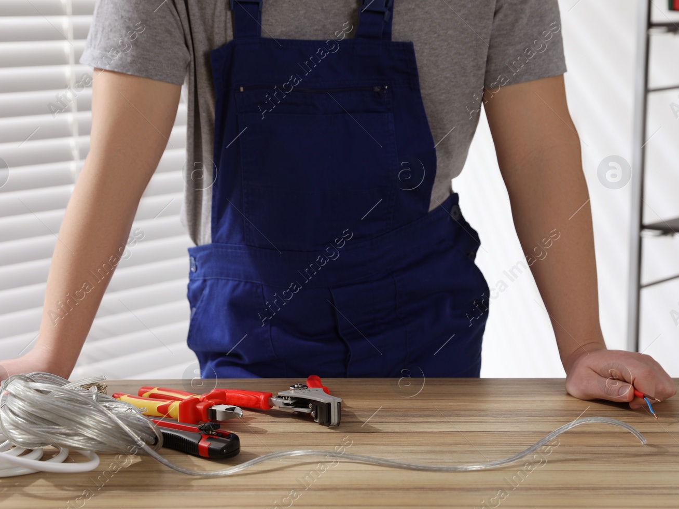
<question>What's the minimum gripper opening that fits around the chest pocket of overalls at 315,161, in metres?</question>
<answer>About 0.22m</answer>
<question>What depth would a depth sensor at the camera report for the chest pocket of overalls at 315,161, in metres?</question>
<answer>About 1.28m</answer>
